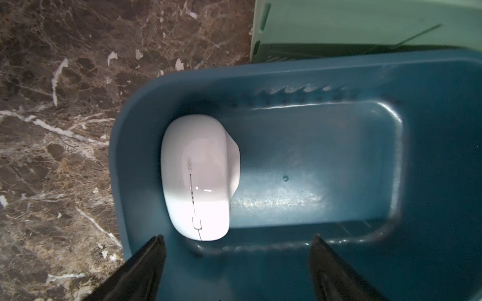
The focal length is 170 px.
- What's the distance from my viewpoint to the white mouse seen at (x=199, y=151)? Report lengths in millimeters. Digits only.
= 129
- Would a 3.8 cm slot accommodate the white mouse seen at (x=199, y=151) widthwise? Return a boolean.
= false
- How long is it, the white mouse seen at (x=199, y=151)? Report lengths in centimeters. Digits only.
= 10.6
